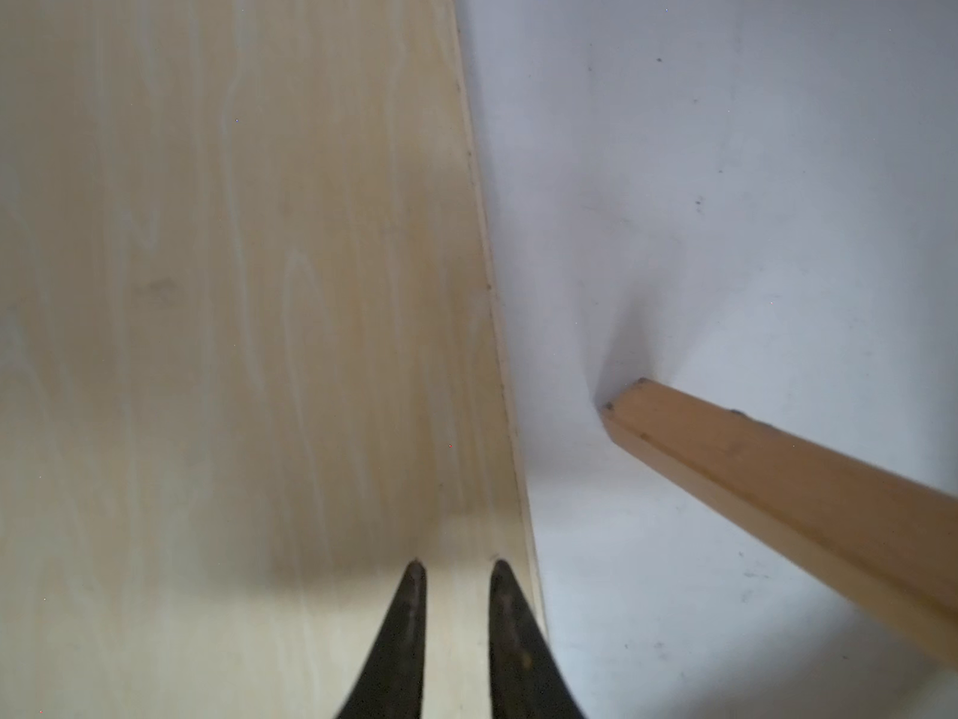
<question>The plywood board seen at (195, 405) left of the gripper? Yes or no?</question>
<answer>Yes.</answer>
<question>In gripper-forward terms, how far away is the plywood board seen at (195, 405) from the tips?</question>
<answer>2.6 cm.</answer>
